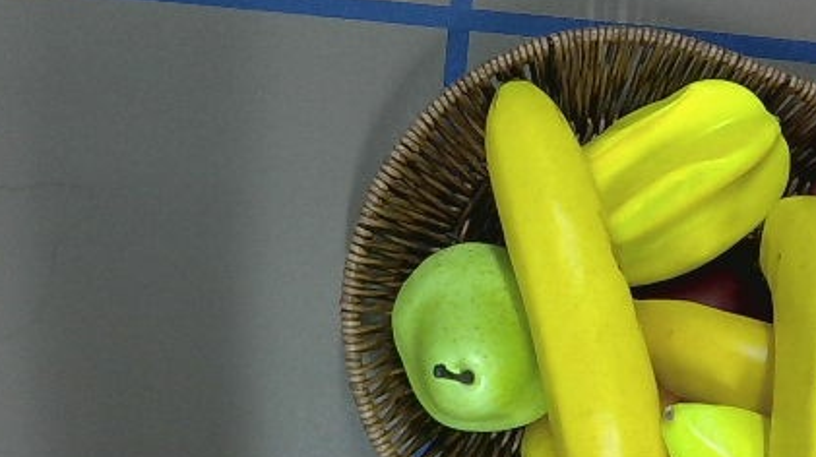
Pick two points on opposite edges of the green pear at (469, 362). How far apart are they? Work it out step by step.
Physical size ≈ 7.1 cm
Edge pixels: (437, 252), (490, 432)
Size in the image = √((490 − 437)² + (432 − 252)²) = 188 px
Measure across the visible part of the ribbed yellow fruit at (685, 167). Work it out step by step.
Physical size ≈ 6.4 cm
Edge pixels: (653, 103), (726, 248)
Size in the image = √((726 − 653)² + (248 − 103)²) = 162 px
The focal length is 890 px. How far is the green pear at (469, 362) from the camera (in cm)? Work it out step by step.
Distance = focal length × physical size / size in the image = 890 × 7.1 / 188 = 33.6 cm
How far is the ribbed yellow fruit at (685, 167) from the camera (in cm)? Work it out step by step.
Distance = focal length × physical size / size in the image = 890 × 6.4 / 162 = 35.2 cm
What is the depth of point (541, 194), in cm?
32.0
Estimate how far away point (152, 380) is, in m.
0.39
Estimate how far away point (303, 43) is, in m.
0.40
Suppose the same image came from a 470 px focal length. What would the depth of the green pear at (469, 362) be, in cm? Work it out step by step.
Distance = focal length × physical size / size in the image = 470 × 7.1 / 188 = 17.8 cm
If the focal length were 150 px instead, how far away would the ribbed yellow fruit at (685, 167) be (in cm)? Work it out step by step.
Distance = focal length × physical size / size in the image = 150 × 6.4 / 162 = 5.9 cm
